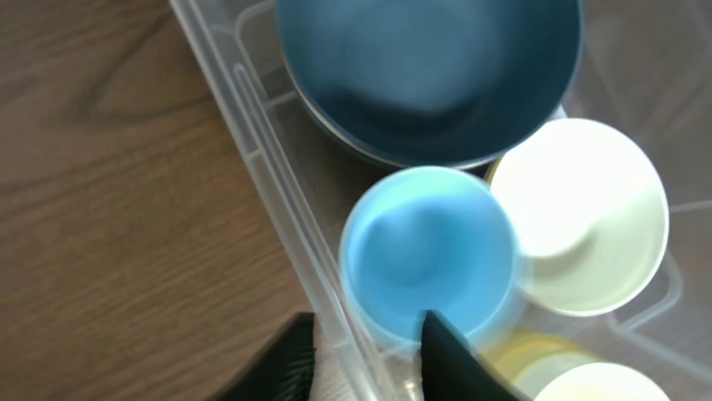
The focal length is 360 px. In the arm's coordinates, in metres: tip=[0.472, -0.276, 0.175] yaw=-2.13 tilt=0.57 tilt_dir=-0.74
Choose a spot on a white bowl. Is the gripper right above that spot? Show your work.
White bowl: at (580, 193)
Spot straight below the gripper: (340, 295)
Offset right in the image ≈ 0.181 m
Offset up in the image ≈ 0.058 m
Image right, in the arm's axes = (cos(yaw), sin(yaw)) = (cos(-2.13), sin(-2.13)) = (-0.531, -0.848)
Image up, in the arm's axes = (-sin(yaw), cos(yaw)) = (0.848, -0.531)
Move = offset right × image right + offset up × image up = 0.181 × (-0.531, -0.848) + 0.058 × (0.848, -0.531) = (-0.047, -0.184) m
New position = tip + move = (0.472, -0.276) + (-0.047, -0.184) = (0.425, -0.460) m
Distance to move = √((-0.047)² + (-0.184)²) = 0.190 m
Lined up (within 0.02 m)? 0.190 ≥ 0.02, so no
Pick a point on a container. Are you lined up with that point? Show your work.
Container: at (313, 179)
Spot straight below the gripper: (340, 295)
Offset right in the image ≈ -0.014 m
Offset up in the image ≈ 0.068 m
Image right, in the arm's axes = (cos(yaw), sin(yaw)) = (cos(-2.13), sin(-2.13)) = (-0.531, -0.848)
Image up, in the arm's axes = (-sin(yaw), cos(yaw)) = (0.848, -0.531)
Move = offset right × image right + offset up × image up = -0.014 × (-0.531, -0.848) + 0.068 × (0.848, -0.531) = (0.065, -0.024) m
New position = tip + move = (0.472, -0.276) + (0.065, -0.024) = (0.537, -0.300) m
Distance to move = √(0.065² + (-0.024)²) = 0.069 m
Lined up (within 0.02 m)? 0.069 ≥ 0.02, so no
